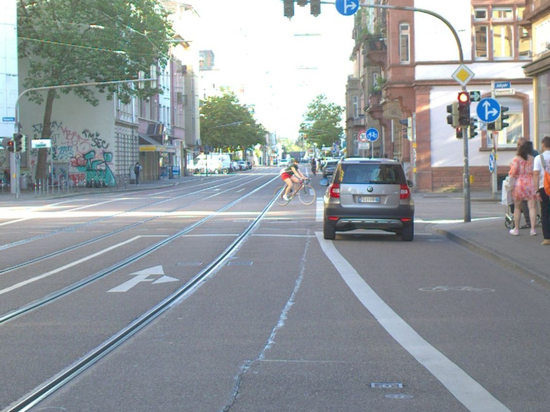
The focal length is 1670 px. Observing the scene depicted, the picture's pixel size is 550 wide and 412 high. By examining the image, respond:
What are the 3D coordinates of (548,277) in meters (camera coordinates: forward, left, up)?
(21.28, -3.48, -0.90)

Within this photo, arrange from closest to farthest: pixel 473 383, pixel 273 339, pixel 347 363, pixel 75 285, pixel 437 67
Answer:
pixel 473 383
pixel 347 363
pixel 273 339
pixel 75 285
pixel 437 67

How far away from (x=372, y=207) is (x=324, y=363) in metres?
19.5

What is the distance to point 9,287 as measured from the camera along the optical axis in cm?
2145

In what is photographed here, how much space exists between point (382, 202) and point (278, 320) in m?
16.2

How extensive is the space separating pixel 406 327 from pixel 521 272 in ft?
22.3

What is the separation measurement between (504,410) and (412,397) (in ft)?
2.64

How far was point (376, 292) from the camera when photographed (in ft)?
64.1

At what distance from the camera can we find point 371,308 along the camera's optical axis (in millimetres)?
17596

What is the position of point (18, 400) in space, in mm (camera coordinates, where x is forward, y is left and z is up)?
(11674, 1789, -1346)

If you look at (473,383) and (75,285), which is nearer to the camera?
(473,383)

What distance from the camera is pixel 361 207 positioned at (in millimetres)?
32599

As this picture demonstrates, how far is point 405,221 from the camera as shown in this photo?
108ft

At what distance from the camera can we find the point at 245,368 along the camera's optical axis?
13.0 m

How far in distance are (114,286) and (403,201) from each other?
1217 centimetres

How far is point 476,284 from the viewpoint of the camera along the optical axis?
66.5 feet

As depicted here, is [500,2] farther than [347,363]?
Yes

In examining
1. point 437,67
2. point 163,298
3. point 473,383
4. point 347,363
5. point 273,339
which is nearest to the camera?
point 473,383

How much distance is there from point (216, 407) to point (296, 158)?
1817 inches

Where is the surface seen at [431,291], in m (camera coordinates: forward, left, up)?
(19.52, -1.83, -0.99)

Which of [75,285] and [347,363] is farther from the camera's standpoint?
[75,285]

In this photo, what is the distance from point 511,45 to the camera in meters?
73.0

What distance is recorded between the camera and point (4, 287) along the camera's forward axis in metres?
21.6
